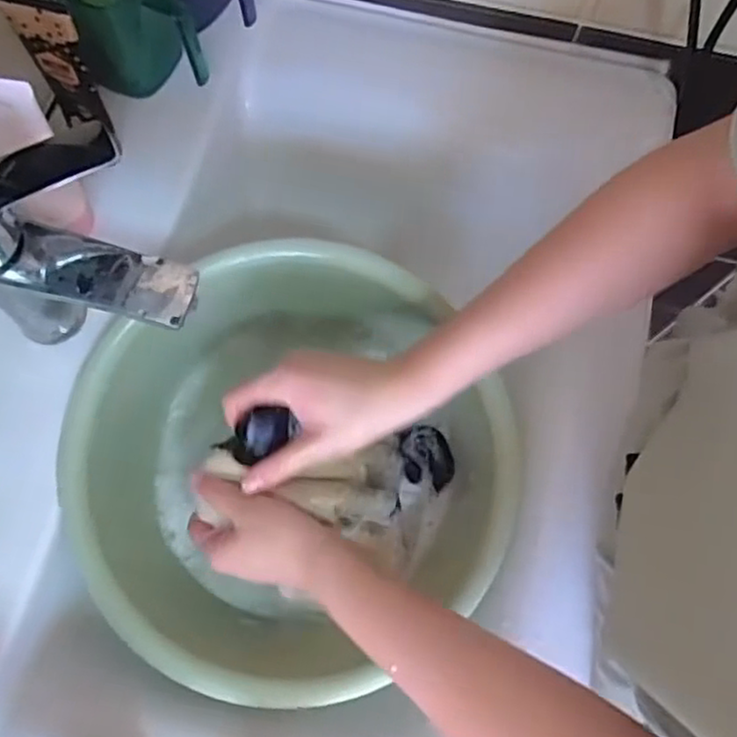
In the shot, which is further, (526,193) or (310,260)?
(526,193)

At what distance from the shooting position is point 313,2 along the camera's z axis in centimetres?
60.7

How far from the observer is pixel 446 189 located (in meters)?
0.620

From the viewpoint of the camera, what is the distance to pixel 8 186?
0.351 metres

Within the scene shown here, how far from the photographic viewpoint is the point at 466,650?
364 mm

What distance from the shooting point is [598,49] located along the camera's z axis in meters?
0.589

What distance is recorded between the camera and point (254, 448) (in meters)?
0.416

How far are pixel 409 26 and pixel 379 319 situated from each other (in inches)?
10.77

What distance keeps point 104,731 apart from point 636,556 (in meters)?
0.347

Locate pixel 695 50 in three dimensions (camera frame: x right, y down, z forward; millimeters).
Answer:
(273, -266, 567)

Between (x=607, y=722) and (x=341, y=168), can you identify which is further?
(x=341, y=168)

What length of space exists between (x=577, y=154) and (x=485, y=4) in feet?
0.494

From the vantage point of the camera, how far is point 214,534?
0.435 metres

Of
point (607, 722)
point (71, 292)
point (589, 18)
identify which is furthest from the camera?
point (589, 18)

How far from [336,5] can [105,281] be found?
1.245ft

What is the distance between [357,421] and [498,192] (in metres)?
0.307

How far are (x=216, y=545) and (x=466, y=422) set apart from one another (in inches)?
8.68

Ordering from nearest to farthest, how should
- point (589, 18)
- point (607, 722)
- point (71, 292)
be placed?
point (607, 722), point (71, 292), point (589, 18)

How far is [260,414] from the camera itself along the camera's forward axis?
0.412 meters

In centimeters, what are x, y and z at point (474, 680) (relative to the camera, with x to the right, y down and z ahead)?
(5.4, 15.9, 35.2)

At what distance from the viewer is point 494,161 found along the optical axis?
607 millimetres

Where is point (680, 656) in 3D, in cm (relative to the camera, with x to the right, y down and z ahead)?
(13.2, 12.2, 29.4)

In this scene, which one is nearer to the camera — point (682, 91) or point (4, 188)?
point (4, 188)
